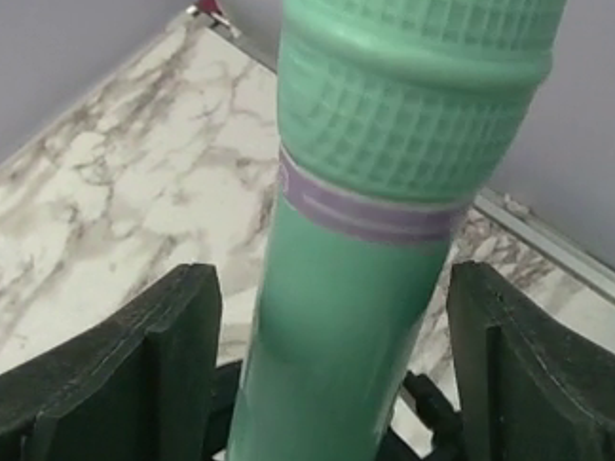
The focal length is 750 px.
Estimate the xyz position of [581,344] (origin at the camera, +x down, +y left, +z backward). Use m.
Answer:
(0.015, -0.036, -0.097)

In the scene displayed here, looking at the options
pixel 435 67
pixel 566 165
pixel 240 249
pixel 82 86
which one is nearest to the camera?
pixel 435 67

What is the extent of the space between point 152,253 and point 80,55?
0.720 ft

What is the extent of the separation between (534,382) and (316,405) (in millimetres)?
60

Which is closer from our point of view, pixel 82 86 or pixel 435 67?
pixel 435 67

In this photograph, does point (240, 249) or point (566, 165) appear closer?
point (566, 165)

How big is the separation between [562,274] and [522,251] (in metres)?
0.03

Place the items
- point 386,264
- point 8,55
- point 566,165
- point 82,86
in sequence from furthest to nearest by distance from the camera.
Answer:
point 82,86
point 8,55
point 566,165
point 386,264

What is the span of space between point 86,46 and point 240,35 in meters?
0.14

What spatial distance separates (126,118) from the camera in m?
0.70

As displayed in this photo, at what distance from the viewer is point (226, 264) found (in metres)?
0.60

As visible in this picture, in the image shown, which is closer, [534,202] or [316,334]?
[316,334]

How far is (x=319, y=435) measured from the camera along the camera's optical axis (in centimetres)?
14.2

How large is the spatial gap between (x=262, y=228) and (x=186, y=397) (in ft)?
1.57

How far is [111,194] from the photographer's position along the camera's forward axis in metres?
0.66

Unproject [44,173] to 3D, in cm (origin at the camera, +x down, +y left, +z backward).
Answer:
(-5.2, 23.6, -68.7)

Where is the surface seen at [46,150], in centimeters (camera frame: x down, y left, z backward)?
(-7.4, 23.9, -70.1)

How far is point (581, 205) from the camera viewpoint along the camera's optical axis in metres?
0.53

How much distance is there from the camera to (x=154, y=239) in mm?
624

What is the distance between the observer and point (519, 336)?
0.10 m

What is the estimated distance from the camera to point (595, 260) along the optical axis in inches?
21.32

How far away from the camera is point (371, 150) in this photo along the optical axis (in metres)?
0.11

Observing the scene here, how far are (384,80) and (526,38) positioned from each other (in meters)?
0.02
